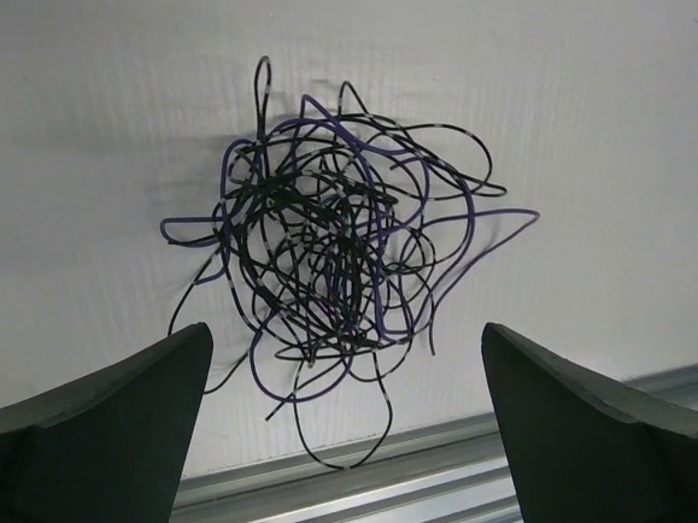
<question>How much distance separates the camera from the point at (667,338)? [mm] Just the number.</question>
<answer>326</answer>
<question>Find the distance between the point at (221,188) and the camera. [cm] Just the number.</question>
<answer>19.3</answer>
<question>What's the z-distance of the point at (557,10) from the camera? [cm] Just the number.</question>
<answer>22.0</answer>
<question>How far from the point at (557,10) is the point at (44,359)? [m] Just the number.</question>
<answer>0.273</answer>
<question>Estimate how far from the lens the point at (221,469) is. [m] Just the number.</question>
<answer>0.238</answer>
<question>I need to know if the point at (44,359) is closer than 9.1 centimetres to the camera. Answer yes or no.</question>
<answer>no</answer>
